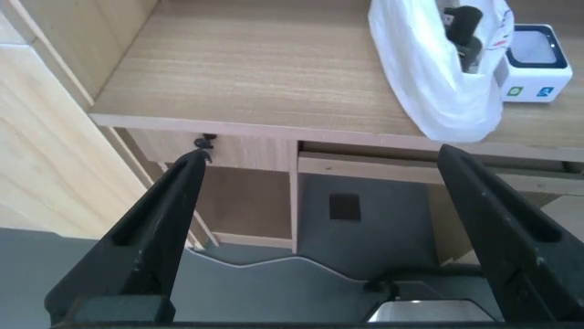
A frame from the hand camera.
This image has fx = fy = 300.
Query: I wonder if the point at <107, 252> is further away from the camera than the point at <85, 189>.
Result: Nope.
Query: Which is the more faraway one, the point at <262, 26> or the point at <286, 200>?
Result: The point at <286, 200>.
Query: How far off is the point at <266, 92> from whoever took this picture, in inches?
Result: 18.4 in.
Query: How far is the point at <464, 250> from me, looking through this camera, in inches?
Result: 33.8 in.
